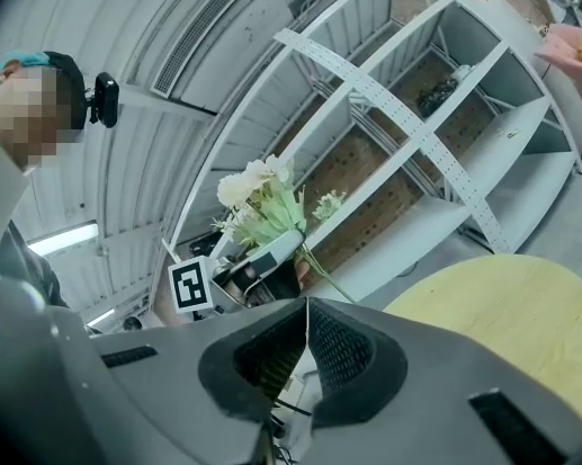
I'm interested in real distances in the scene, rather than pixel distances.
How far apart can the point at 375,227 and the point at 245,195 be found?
140.4cm

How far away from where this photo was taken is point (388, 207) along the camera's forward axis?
4.210ft

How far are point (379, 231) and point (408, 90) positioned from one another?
1240mm

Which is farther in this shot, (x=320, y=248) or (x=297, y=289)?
(x=320, y=248)

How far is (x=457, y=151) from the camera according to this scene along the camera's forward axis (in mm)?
915

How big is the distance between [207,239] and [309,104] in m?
1.47

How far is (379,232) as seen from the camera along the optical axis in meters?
1.37

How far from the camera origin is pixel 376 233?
1.38m

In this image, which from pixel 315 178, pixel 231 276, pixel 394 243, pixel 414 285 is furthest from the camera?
pixel 315 178

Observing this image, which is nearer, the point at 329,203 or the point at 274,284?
the point at 274,284

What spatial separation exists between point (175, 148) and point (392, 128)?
2.37 meters

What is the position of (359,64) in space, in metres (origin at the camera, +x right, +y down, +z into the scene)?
(0.546, -1.417, 0.976)

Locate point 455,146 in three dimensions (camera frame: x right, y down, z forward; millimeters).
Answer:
(1331, -684, 913)

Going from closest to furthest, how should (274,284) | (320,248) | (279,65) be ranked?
1. (274,284)
2. (279,65)
3. (320,248)

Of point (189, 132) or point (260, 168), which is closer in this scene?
point (260, 168)

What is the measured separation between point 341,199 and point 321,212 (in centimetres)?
14.2

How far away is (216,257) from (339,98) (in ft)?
4.26

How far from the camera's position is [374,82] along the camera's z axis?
22.42 inches

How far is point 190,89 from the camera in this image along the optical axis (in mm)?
1049

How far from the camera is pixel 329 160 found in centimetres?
136.5

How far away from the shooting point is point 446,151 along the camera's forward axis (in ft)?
1.77

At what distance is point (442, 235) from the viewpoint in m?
0.65

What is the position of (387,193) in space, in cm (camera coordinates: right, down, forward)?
(80.5, -32.3, 125.6)
